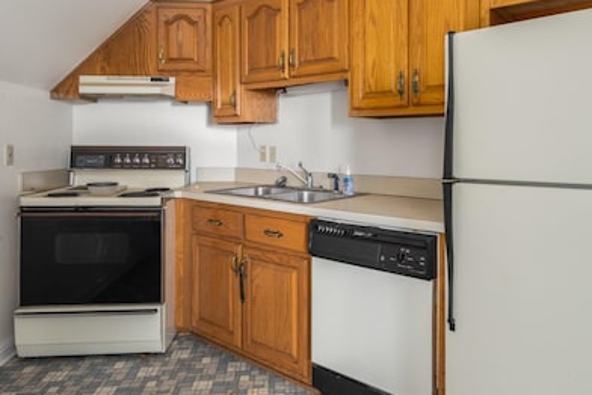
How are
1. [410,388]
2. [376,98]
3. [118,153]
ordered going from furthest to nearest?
[118,153] → [376,98] → [410,388]

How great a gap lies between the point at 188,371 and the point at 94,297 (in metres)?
0.67

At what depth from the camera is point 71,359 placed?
2.71 m

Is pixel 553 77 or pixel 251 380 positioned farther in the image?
pixel 251 380

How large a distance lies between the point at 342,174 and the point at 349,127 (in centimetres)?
29

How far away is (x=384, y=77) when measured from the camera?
2109mm

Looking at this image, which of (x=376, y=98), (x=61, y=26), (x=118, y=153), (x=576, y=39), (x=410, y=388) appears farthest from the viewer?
(x=118, y=153)

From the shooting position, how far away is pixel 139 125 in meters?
3.34

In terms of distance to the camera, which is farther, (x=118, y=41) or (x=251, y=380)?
(x=118, y=41)

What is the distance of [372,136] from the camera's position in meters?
2.56

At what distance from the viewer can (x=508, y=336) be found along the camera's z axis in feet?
4.77

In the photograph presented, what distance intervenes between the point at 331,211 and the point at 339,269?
0.26 meters

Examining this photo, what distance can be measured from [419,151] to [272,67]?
1023mm

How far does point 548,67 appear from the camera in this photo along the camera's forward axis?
4.23 ft

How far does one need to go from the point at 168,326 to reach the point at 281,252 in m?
0.95

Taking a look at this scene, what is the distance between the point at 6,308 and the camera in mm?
2763

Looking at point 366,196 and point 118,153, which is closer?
point 366,196

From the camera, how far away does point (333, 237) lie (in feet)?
6.59

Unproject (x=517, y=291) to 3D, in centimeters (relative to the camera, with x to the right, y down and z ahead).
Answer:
(72, 30, 142)

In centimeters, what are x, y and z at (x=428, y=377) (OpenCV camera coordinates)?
(52, 69, 176)

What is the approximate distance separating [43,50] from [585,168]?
9.12ft

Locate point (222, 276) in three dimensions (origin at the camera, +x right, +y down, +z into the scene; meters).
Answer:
(-0.40, 0.44, 2.63)

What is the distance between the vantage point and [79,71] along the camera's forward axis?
3.02 m
